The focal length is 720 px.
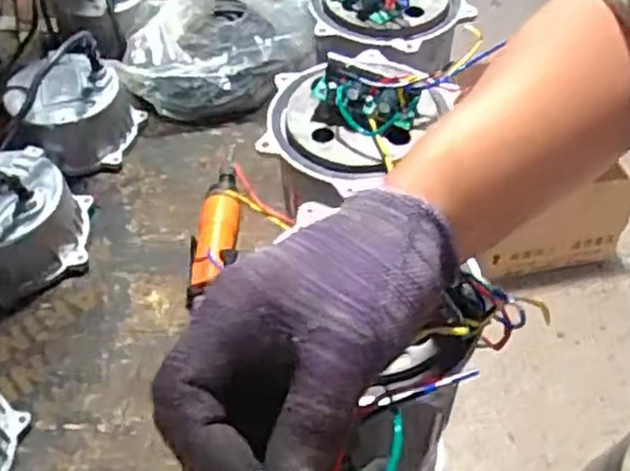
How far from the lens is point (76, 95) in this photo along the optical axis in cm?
86.0

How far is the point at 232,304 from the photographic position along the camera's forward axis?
29.3cm

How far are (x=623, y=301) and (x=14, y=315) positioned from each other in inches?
58.05

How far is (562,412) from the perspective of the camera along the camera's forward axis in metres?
1.53

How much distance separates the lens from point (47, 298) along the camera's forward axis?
0.78 metres

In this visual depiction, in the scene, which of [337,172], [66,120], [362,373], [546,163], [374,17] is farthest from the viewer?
[66,120]

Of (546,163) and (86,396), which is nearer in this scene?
(546,163)

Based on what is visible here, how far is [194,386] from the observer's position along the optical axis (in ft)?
0.92

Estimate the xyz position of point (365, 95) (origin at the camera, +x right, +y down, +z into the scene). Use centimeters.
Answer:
(4.0, -10.9, 55.8)

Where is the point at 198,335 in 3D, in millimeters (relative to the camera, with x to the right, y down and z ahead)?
(-45, 39, 288)

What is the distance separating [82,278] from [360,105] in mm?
394

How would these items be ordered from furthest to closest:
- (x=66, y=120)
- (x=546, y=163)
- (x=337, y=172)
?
(x=66, y=120) > (x=337, y=172) > (x=546, y=163)

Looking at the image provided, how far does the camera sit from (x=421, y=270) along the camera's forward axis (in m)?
0.30

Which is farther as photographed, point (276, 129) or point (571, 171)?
point (276, 129)

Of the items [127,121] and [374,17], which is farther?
[127,121]

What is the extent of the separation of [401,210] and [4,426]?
51.4cm

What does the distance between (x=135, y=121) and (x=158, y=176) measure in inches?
4.11

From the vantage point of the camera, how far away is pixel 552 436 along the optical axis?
1514 mm

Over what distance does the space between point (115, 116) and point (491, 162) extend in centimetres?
67.0

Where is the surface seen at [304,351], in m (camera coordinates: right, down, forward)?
(-0.004, 0.045, 0.286)

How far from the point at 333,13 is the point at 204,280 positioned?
0.30 metres

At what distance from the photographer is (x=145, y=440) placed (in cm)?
67.4

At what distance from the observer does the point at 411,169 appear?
33.4 cm
